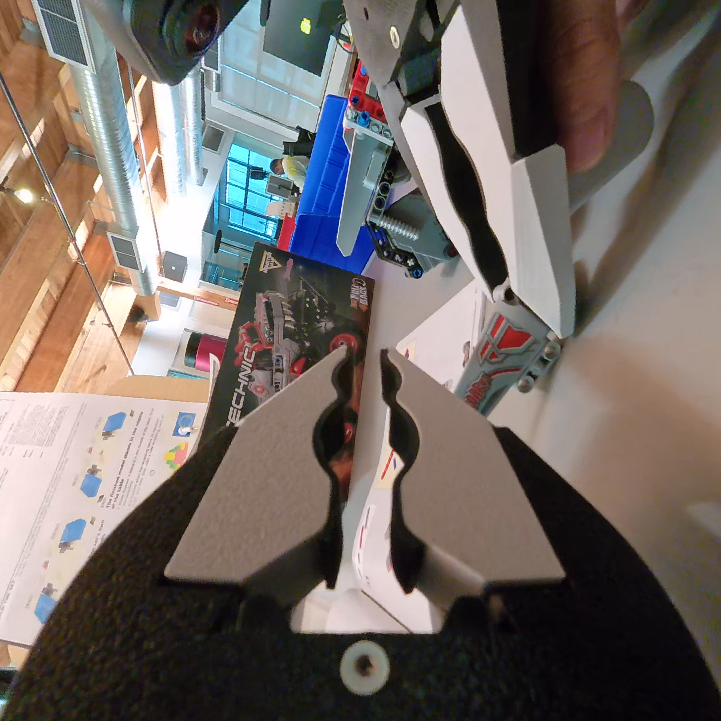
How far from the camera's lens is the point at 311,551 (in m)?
0.066

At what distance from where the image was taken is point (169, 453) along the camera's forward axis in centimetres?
47.7

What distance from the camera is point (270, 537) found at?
0.223ft

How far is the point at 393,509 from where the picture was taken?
0.244 feet

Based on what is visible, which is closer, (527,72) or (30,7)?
(527,72)

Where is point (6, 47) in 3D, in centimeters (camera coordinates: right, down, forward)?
(-303.0, -263.8, 375.2)

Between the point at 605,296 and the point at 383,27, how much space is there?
0.119 m

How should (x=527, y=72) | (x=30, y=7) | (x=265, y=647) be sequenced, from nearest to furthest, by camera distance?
1. (x=265, y=647)
2. (x=527, y=72)
3. (x=30, y=7)

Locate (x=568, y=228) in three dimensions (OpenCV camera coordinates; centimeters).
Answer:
(6.5, -4.0, 12.7)

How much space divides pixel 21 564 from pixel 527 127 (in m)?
0.619

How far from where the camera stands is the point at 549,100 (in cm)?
12.0

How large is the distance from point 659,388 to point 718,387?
1.5cm

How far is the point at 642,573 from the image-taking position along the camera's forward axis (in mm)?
61

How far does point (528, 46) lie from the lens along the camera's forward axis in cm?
10.5

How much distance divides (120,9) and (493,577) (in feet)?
0.521

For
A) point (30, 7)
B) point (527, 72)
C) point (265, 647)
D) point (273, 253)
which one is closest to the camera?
point (265, 647)

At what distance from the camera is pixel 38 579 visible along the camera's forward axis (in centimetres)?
43.1

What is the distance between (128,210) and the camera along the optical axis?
195.92 inches

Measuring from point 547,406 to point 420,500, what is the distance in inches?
3.84

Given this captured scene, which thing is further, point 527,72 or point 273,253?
point 273,253

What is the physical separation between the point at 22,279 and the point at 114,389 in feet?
16.213

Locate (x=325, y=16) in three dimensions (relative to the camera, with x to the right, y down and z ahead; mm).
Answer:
(-394, -3932, 5035)
